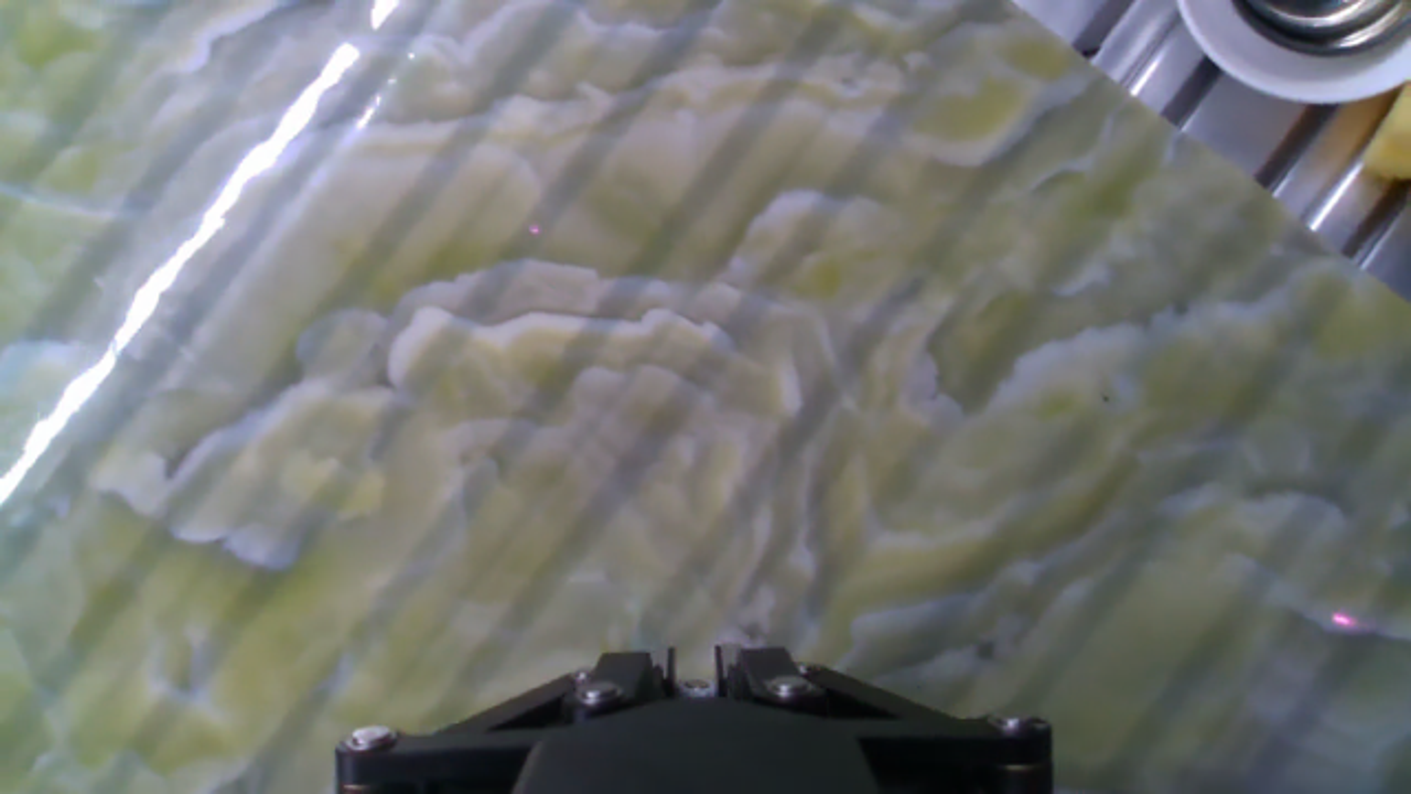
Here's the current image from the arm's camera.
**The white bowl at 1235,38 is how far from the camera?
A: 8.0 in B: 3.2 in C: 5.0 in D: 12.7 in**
D: 12.7 in

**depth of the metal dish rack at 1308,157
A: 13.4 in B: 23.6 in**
A: 13.4 in

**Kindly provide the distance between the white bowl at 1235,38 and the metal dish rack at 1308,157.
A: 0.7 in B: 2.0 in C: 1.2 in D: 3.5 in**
B: 2.0 in

